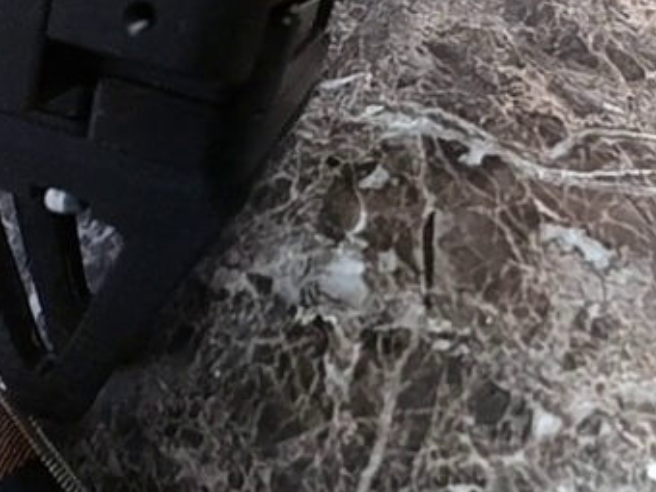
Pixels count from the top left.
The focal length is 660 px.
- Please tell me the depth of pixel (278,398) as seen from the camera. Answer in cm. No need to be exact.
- The depth is 13cm.
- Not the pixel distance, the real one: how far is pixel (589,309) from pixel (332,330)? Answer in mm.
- I'd say 53mm.
